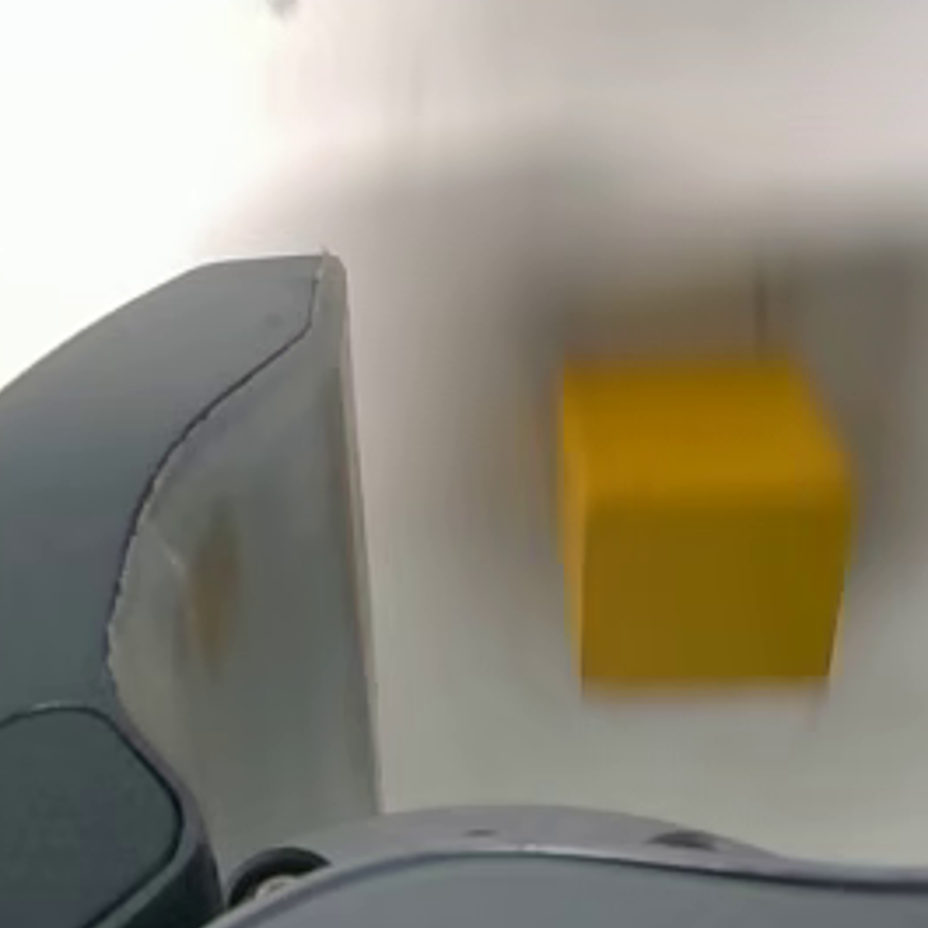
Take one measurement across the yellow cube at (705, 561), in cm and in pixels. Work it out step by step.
Actual span: about 5.6 cm
Endpoints: (705, 355), (705, 688)
Span in the image = 688 - 355 = 333 px
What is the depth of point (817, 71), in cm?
20.8
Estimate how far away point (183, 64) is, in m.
0.211
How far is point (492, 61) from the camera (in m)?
0.209
